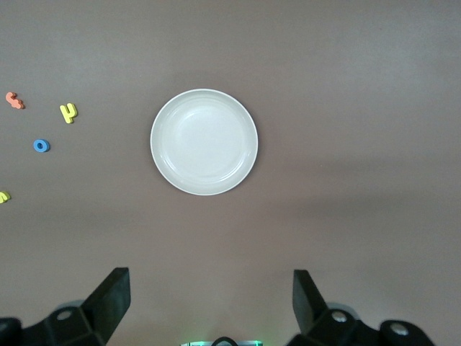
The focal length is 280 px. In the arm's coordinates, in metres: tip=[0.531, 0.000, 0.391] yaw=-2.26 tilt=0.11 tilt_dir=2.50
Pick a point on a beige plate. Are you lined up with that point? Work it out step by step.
Beige plate: pixel (203, 141)
Where the gripper would land: (223, 160)
Error right in the image ≈ -0.038 m
Error up in the image ≈ 0.037 m
Image right, in the arm's axes = (cos(yaw), sin(yaw)) = (cos(-2.26), sin(-2.26)) = (-0.636, -0.772)
Image up, in the arm's axes = (-sin(yaw), cos(yaw)) = (0.772, -0.636)
Move = error right × image right + error up × image up = -0.038 × (-0.636, -0.772) + 0.037 × (0.772, -0.636) = (0.053, 0.006) m
New position = tip + move = (0.531, 0.000) + (0.053, 0.006) = (0.584, 0.006) m
Length of the move = √(0.053² + 0.006²) = 0.053 m
Lined up (within 0.02 m)? 0.053 ≥ 0.02, so no
